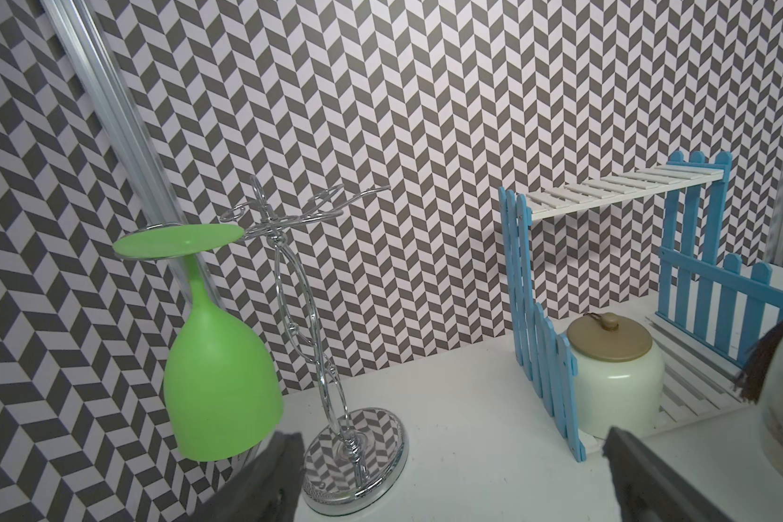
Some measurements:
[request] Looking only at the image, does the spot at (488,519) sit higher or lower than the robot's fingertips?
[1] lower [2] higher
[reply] 1
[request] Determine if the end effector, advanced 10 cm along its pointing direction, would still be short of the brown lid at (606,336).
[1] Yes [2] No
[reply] 1
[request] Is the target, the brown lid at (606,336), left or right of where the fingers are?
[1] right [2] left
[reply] 1
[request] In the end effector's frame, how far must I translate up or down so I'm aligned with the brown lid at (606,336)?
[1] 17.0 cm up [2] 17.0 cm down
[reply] 2
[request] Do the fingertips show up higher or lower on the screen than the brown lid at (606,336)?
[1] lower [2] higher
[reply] 1
